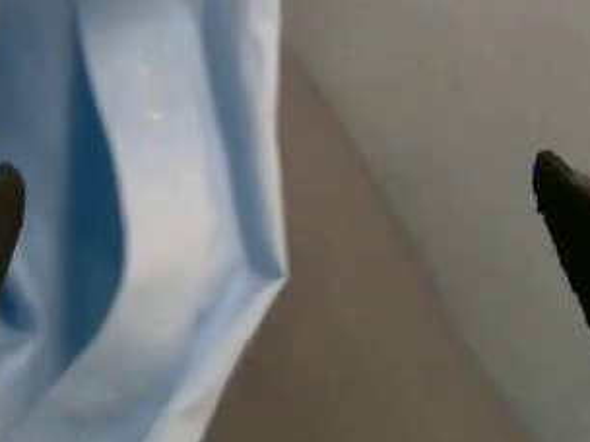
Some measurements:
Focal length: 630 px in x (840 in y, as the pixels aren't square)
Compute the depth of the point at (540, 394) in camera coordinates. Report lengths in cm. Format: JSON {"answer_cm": 53.8}
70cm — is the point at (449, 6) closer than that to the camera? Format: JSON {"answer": true}
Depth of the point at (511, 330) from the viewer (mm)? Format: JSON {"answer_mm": 540}
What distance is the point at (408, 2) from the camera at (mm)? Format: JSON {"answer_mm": 530}
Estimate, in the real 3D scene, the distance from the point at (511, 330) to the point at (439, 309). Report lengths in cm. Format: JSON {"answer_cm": 5.9}
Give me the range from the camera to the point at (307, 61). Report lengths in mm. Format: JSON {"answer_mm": 583}
